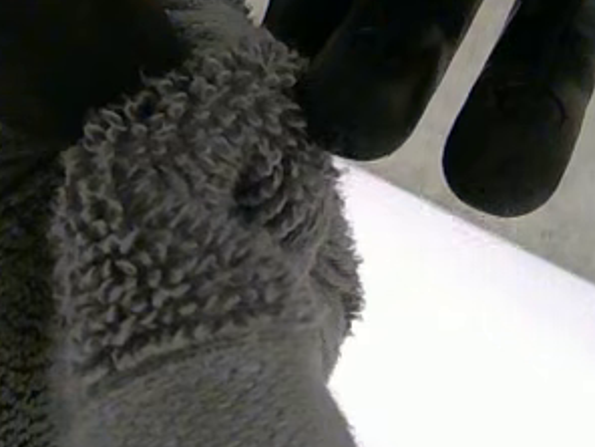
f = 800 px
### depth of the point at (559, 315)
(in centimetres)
Roughly 59.9 cm

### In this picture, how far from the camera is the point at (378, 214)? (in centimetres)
Roughly 63.5 cm

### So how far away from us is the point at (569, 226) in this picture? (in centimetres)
Roughly 65.6 cm

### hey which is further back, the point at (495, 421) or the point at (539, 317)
The point at (539, 317)

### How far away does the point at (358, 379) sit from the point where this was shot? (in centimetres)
Roughly 46.5 cm

